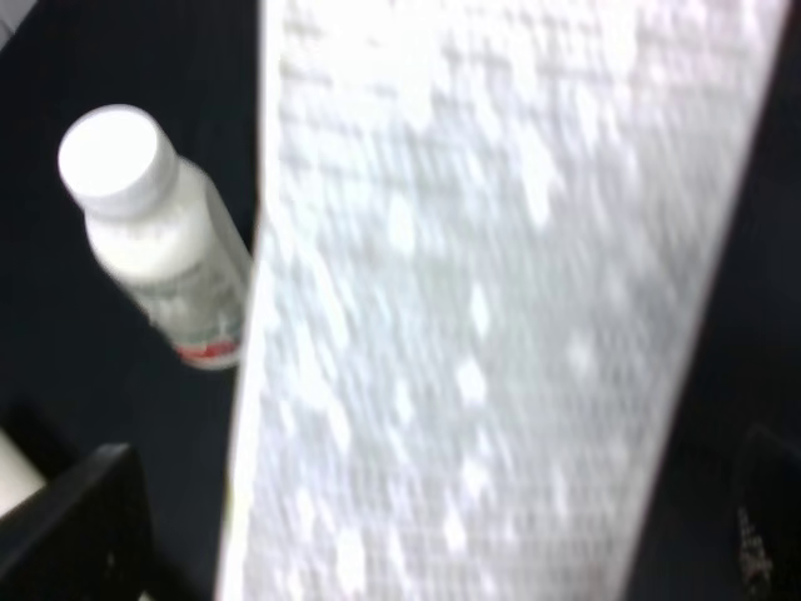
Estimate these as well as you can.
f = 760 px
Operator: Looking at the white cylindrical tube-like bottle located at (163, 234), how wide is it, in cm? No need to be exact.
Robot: 6cm
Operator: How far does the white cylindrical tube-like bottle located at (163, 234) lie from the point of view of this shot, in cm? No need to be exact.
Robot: 30cm
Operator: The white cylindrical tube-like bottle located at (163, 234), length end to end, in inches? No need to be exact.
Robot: 5in
